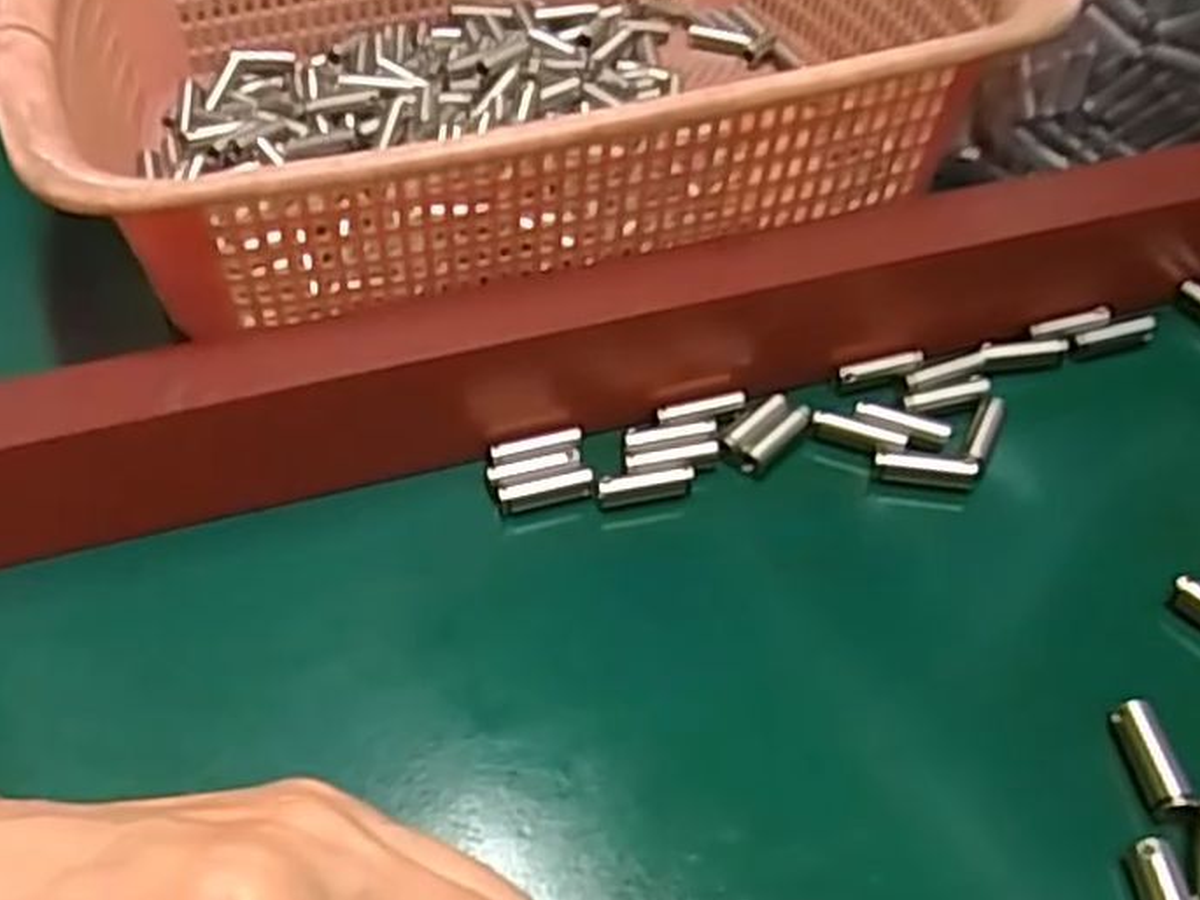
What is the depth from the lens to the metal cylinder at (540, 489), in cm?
27.9
